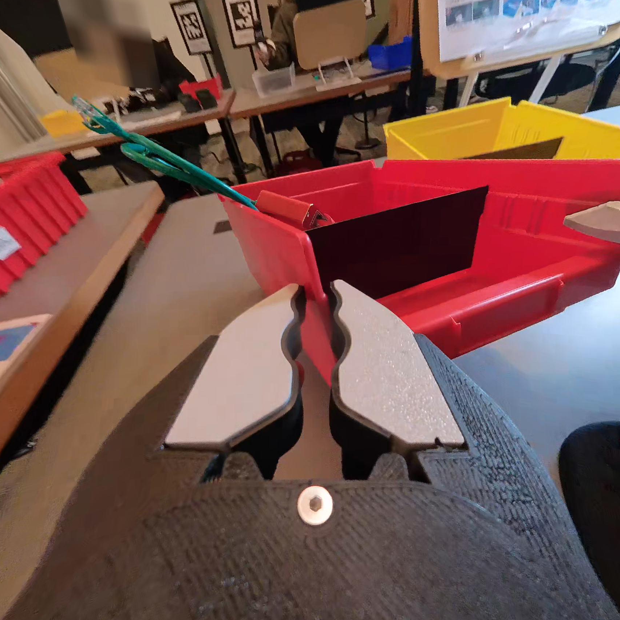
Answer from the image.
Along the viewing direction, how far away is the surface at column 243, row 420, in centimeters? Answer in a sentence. Seen from the camera, the surface at column 243, row 420 lies at a depth of 6.9 cm.
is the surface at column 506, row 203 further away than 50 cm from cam no
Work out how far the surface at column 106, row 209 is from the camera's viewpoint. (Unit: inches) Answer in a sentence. In camera coordinates, the surface at column 106, row 209 has a depth of 22.1 in.
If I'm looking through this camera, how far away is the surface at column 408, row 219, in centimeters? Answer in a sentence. The depth of the surface at column 408, row 219 is 21.6 cm.
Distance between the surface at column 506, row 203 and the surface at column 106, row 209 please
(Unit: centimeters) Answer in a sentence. The distance from the surface at column 506, row 203 to the surface at column 106, row 209 is 64.4 cm.
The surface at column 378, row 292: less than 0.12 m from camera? no
